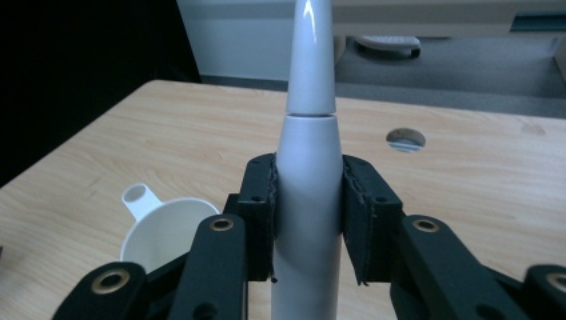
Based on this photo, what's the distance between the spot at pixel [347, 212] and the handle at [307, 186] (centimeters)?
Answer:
Approximately 1.6 cm.
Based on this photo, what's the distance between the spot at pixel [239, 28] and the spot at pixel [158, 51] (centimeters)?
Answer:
Approximately 39.3 cm.
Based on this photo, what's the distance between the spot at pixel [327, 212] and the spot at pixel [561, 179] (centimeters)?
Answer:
Approximately 35.6 cm.
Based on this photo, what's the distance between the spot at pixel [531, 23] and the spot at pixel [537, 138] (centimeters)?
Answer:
Approximately 101.4 cm.
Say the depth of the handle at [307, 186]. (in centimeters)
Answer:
Roughly 9.0 cm from the viewpoint.
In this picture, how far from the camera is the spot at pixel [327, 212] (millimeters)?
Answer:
92 mm, roughly.
